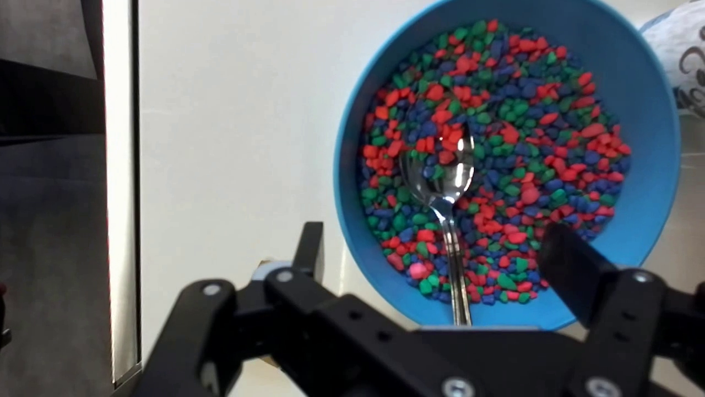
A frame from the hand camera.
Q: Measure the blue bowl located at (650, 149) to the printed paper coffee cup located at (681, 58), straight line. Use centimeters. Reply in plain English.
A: That's roughly 4.6cm.
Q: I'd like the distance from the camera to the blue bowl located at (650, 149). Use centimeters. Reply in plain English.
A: Maybe 21.1cm.
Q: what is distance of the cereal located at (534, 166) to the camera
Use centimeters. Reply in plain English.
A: It's about 22.3cm away.
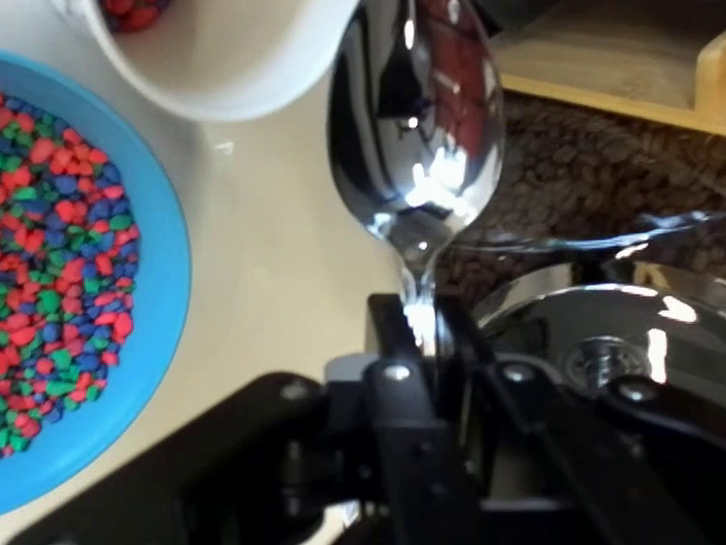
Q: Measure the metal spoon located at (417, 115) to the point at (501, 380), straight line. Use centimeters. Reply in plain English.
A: That's roughly 6.6cm.
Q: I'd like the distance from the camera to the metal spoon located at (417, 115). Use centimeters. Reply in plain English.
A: Maybe 16.4cm.
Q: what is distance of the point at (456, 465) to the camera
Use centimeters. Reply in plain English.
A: It's about 9.6cm away.
